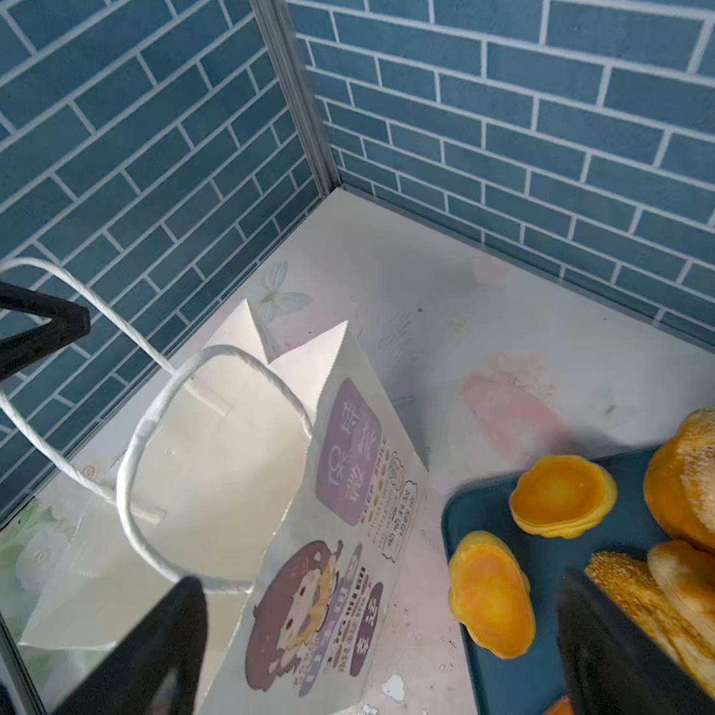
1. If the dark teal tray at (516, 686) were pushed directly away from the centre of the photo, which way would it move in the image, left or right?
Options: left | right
right
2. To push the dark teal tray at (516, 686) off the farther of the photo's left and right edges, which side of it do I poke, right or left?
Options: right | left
right
